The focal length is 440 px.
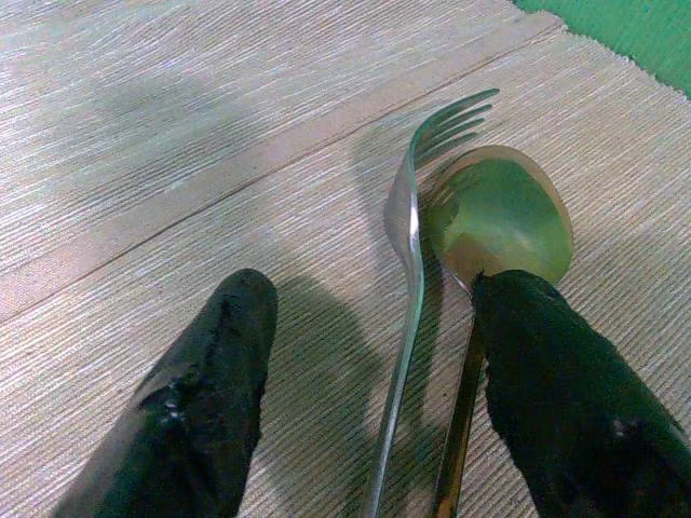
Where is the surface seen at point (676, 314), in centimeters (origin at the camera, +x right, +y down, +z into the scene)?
(9.1, 1.7, 12.0)

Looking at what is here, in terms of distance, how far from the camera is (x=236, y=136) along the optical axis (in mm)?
147

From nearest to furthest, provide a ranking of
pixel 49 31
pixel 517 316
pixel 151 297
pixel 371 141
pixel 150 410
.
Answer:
pixel 150 410 < pixel 517 316 < pixel 151 297 < pixel 371 141 < pixel 49 31

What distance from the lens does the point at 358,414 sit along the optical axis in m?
0.103

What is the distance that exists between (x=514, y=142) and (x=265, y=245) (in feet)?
0.303

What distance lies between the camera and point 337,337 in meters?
0.113

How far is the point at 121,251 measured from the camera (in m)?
0.123

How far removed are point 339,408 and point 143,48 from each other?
154 millimetres

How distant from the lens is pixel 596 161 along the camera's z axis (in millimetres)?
147

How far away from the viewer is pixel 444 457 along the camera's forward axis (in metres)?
0.096

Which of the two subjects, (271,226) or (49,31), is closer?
(271,226)

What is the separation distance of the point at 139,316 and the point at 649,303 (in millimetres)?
139

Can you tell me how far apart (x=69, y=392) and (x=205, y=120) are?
9.4cm

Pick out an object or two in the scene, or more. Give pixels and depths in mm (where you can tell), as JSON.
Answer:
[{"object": "silver fork", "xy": [409, 281]}, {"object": "spoon", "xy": [497, 220], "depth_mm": 123}]

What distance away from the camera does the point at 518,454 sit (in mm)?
80

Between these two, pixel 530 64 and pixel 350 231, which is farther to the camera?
pixel 530 64

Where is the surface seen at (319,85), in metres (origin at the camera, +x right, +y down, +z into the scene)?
(-0.010, -0.062, 0.161)

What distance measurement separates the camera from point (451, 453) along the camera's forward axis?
0.313 ft
